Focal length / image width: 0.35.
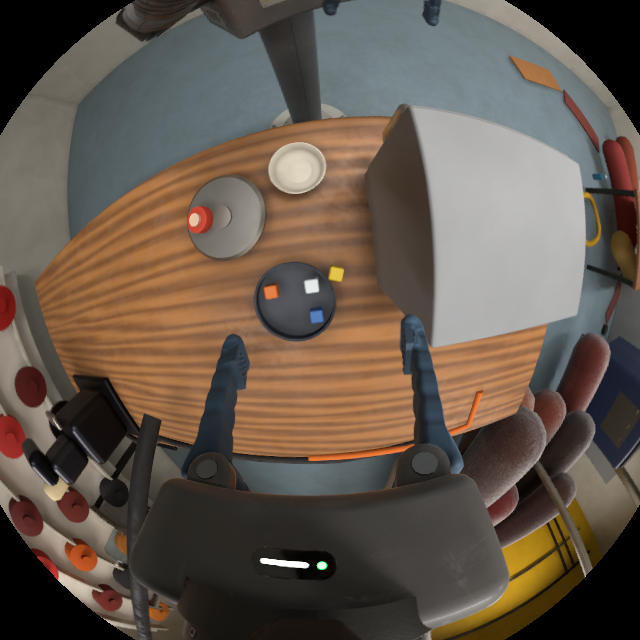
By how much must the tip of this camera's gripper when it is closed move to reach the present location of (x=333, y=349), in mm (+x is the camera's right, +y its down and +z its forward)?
(31, 53, 352)

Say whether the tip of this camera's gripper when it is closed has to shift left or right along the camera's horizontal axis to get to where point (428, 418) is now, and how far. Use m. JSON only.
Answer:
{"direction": "right", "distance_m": 0.043}

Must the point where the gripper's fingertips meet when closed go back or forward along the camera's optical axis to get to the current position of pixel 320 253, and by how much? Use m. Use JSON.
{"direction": "forward", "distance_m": 0.270}

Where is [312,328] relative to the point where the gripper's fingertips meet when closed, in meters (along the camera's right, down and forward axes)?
(-0.018, 0.002, 0.329)

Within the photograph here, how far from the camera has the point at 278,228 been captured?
1.404 ft

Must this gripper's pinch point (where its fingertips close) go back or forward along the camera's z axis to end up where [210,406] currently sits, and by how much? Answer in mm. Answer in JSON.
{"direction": "back", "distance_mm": 75}

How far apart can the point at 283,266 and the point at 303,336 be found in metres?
0.162

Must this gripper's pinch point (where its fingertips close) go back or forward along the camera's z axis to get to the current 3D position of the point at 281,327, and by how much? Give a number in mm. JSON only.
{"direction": "forward", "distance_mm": 331}

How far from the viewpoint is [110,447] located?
559 mm

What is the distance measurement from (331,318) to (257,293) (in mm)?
168

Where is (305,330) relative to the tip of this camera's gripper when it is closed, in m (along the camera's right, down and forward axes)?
(-0.034, 0.006, 0.331)

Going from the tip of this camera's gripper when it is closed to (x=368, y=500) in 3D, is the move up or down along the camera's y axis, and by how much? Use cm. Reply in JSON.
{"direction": "down", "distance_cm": 2.8}

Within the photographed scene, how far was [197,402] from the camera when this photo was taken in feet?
2.053

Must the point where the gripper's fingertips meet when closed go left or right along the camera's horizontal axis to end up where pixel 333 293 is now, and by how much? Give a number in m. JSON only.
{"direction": "right", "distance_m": 0.026}

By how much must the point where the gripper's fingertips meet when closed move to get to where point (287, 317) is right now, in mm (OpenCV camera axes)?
(-74, -23, 321)

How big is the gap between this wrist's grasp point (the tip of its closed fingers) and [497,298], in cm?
19.1

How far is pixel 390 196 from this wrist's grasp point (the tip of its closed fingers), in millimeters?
218

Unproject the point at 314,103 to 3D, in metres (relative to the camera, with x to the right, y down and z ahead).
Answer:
(-0.022, -0.873, 0.595)

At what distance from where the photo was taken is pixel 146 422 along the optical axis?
0.363 meters

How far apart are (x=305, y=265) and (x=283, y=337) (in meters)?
0.168
